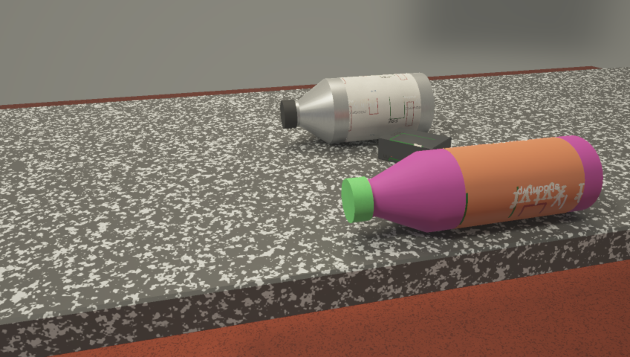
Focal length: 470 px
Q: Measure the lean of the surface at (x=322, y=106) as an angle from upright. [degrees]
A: 21
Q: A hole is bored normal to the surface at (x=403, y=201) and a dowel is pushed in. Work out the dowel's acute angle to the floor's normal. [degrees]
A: 80
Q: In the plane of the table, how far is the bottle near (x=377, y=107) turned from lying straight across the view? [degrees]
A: 13
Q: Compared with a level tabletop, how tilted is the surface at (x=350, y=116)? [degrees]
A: 86
